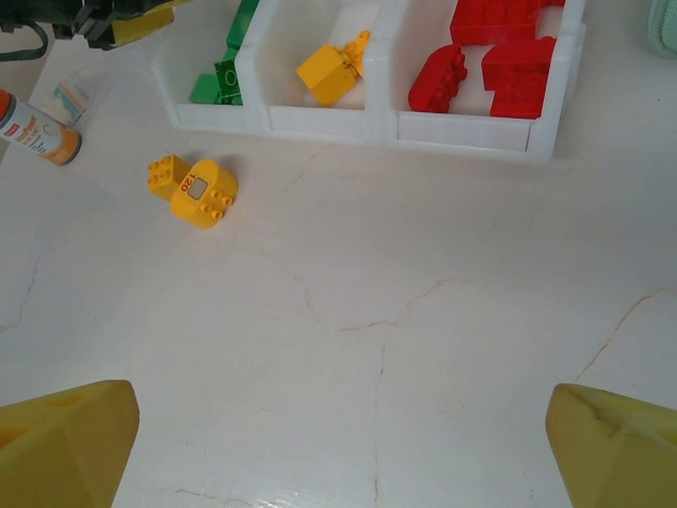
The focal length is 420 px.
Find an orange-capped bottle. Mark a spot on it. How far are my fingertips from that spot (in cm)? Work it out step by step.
Where the fingertips would meet: at (342, 402), depth ≈ 9.4 cm
Orange-capped bottle: at (37, 132), depth ≈ 50.3 cm
Forward = object depth - fingertip depth = 50.3 - 9.4 = 40.9 cm
Right of the fingertips ≈ -36.7 cm
Down from the fingertips ≈ -18.2 cm
Total distance = √(forward² + right² + down²) = √(40.9² + (-36.7)² + (-18.2)²) = 57.9 cm
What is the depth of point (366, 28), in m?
0.395
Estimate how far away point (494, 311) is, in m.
0.277
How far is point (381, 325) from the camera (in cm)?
30.7
